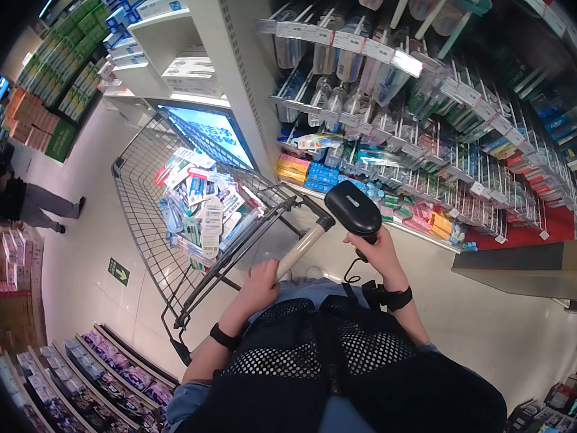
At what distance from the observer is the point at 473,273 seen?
1.268m

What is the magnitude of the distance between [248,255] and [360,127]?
1100 mm

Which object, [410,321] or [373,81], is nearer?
[410,321]

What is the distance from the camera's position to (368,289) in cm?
38.7

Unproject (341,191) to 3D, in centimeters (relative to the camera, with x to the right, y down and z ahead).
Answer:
(8.7, -4.1, 35.6)

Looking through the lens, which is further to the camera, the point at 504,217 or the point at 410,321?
the point at 504,217

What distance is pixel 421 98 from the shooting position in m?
0.471

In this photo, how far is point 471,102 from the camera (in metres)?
0.304

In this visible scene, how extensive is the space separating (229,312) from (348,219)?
0.266m

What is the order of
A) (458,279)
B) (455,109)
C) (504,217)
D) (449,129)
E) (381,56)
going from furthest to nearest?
1. (458,279)
2. (504,217)
3. (449,129)
4. (455,109)
5. (381,56)

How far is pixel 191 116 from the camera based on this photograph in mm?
878

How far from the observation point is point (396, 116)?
65.2cm

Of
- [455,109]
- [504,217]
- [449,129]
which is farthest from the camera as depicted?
[504,217]

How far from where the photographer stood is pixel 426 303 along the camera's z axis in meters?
1.345

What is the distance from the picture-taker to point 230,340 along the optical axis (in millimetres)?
344

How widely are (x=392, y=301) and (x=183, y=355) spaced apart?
1.642 feet

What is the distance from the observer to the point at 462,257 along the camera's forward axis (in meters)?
1.306

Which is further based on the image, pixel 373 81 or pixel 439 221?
pixel 439 221

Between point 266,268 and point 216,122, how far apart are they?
72.3cm

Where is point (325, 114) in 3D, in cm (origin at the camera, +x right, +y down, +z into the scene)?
(10.9, -31.5, 62.5)

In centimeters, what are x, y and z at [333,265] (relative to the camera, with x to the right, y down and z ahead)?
(29.3, 31.8, 141.0)

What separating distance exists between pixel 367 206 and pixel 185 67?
2.322ft

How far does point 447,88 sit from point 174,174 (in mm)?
1096
